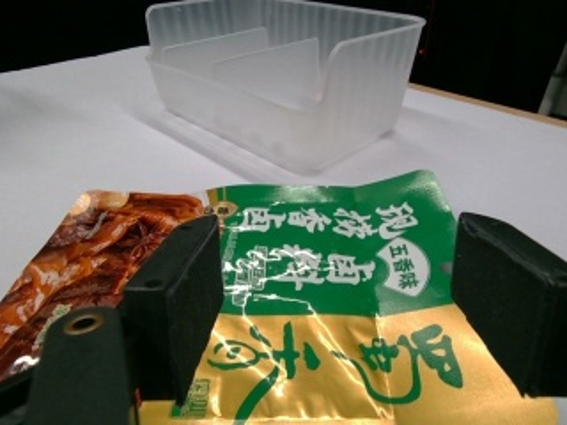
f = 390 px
Measured from the camera, the pouch at (x=328, y=284) is 18.6 cm away.
Measured from the camera, the spot at (x=287, y=294) is 18.1 cm away.
Measured from the camera, the spot at (x=426, y=278) is 17.9 cm away.
Measured from the camera, the spot at (x=121, y=114) is 39.5 cm away.
Measured from the camera, the spot at (x=261, y=114) is 28.0 cm away.
Measured from the camera, the spot at (x=516, y=202) is 25.5 cm away.
The distance between the lens and the spot at (x=61, y=337) is 6.4 cm.
The camera is separated from the spot at (x=406, y=262) by 18.9 cm.
